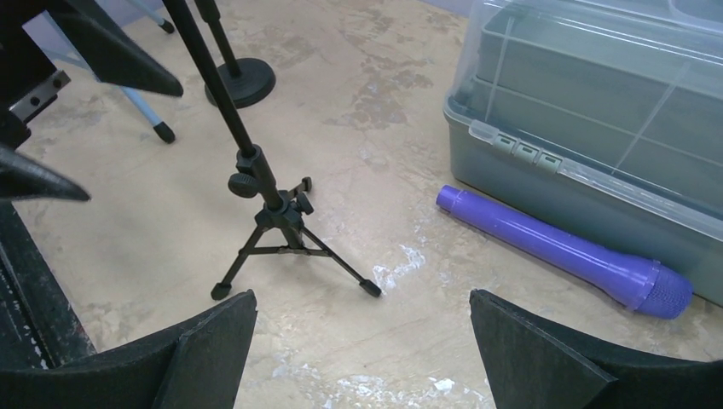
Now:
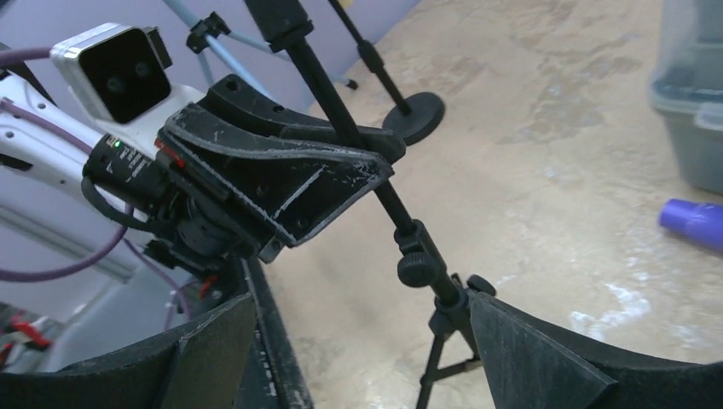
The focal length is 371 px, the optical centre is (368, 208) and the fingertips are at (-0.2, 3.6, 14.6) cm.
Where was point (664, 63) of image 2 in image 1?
[457, 84]
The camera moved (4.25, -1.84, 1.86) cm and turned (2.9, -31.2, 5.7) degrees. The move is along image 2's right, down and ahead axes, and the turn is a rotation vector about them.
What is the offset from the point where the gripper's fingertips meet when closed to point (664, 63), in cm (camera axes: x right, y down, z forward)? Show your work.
In image 1: (457, 84)
Lens distortion: too large to triangulate
Estimated depth ≈ 24.4 cm
Right of the camera ≈ 19.8 cm
Down from the camera ≈ -9.7 cm
Offset = (right, down, depth) − fingertips = (19.8, -9.7, 24.4) − (-0.2, 3.6, 14.6) = (20.0, -13.3, 9.8) cm
Between the fingers? no
